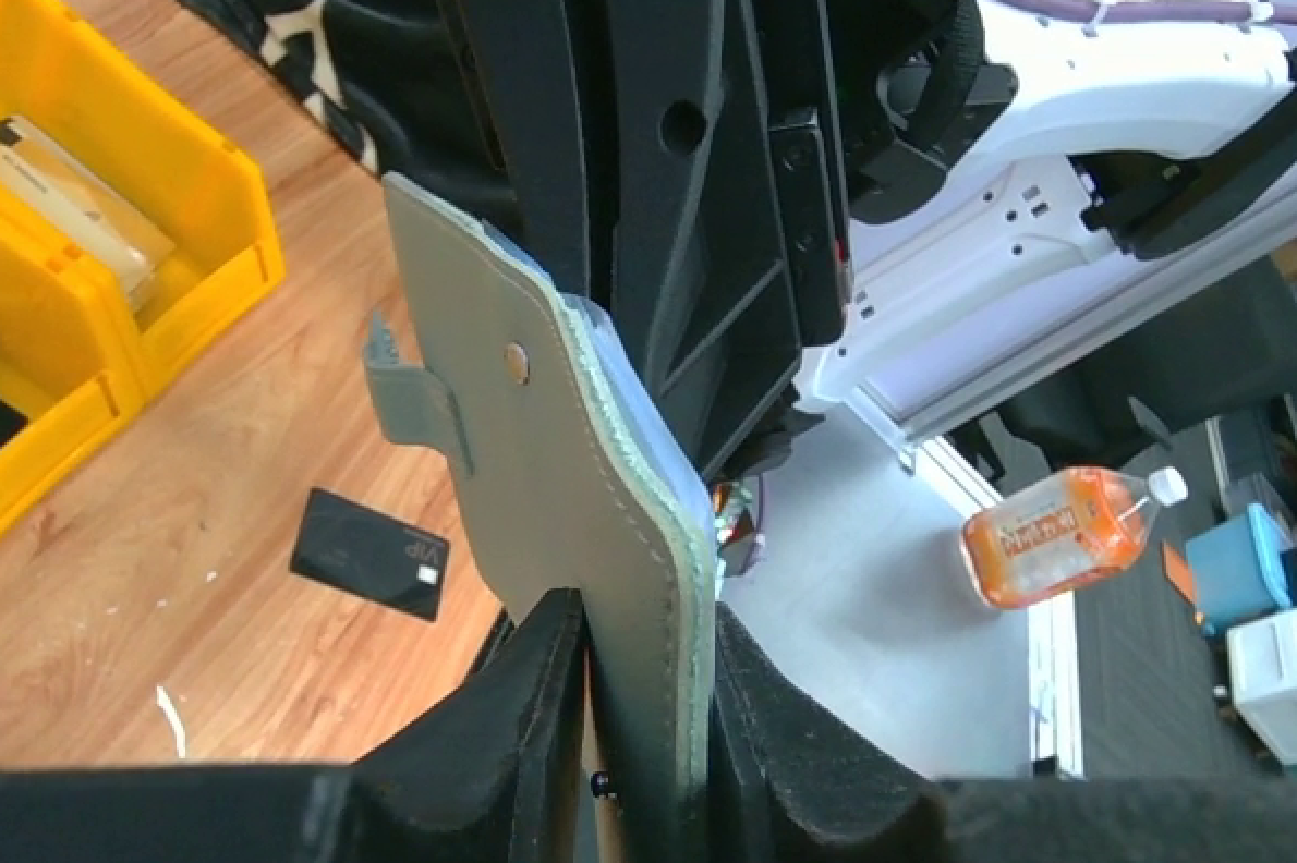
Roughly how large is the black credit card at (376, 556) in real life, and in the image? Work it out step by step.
Real size ≈ 8.2 cm
Opposite edges: (302, 529), (443, 581)
Apparent size = √((443 − 302)² + (581 − 529)²) = 150 px
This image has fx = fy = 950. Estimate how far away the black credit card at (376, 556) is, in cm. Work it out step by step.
Distance = focal length × real size / apparent size = 950 × 8.2 / 150 = 51.9 cm
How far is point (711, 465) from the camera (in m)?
0.188
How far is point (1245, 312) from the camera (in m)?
2.378
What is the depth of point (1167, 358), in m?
2.425
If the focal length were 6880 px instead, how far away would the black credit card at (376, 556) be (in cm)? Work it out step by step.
Distance = focal length × real size / apparent size = 6880 × 8.2 / 150 = 376.1 cm
